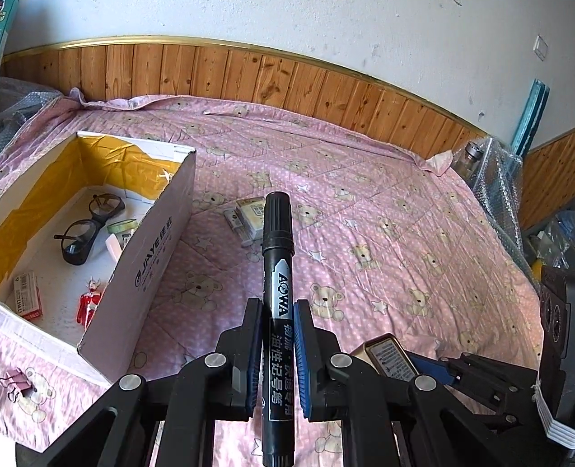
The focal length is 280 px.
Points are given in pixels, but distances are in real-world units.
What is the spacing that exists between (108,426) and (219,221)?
407 mm

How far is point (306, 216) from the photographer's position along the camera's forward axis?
0.512 metres

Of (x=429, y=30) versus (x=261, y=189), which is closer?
(x=261, y=189)

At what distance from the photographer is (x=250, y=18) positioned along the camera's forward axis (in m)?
0.560

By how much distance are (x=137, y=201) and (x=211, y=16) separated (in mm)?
527

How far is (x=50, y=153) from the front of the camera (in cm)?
28.5

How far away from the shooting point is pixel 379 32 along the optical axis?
60.3 cm

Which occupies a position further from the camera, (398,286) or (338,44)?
(338,44)

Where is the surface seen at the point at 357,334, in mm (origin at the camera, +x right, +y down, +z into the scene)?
(96, 138, 354)

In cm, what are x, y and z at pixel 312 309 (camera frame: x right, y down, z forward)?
(3.5, 10.4, 37.1)

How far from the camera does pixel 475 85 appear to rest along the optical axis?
0.705m

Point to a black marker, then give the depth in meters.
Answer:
(277, 272), 0.125 meters

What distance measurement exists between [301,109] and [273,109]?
0.280ft

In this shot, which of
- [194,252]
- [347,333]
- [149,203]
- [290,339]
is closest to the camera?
[290,339]

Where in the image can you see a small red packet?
[27, 295]

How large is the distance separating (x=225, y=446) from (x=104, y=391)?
13.9cm

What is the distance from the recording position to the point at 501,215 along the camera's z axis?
2.572 ft

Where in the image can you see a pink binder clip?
(21,383)

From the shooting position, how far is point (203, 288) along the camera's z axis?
0.348 m

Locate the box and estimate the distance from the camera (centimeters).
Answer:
(162, 240), 30.5 centimeters

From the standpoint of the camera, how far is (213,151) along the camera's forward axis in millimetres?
581
